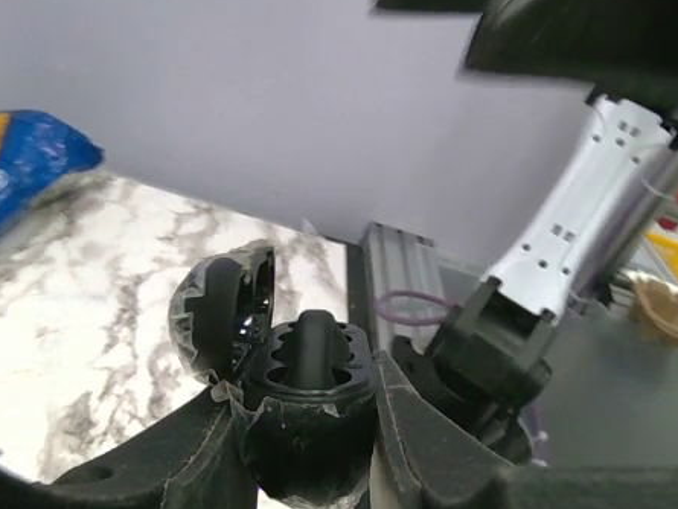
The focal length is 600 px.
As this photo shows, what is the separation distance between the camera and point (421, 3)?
0.482 feet

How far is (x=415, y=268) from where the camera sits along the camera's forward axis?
2.374ft

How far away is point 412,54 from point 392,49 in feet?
0.071

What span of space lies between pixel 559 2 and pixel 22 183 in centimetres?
49.1

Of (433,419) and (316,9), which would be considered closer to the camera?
(433,419)

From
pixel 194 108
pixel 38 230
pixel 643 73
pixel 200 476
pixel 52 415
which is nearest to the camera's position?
pixel 200 476

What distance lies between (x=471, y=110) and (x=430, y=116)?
46 millimetres

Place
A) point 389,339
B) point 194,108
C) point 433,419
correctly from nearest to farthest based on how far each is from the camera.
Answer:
point 433,419
point 389,339
point 194,108

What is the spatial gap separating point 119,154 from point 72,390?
0.351m

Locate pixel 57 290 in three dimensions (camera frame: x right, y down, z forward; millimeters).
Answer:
(-237, 30, 499)

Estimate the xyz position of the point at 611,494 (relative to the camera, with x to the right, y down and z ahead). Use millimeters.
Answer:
(15, 13, 32)

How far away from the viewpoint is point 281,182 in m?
0.722

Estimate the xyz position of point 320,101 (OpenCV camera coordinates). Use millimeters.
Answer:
(-20, -168, 667)

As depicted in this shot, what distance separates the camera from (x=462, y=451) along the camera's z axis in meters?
0.083

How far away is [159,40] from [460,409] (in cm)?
47.3

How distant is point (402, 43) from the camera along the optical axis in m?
0.632

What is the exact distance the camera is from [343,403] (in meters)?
0.096

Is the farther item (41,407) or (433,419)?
(41,407)

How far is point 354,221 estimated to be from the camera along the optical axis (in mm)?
757

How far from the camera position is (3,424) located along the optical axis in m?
0.388

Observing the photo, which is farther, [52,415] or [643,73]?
[52,415]

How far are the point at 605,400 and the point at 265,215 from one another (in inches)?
17.77

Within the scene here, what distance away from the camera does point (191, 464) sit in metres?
0.079
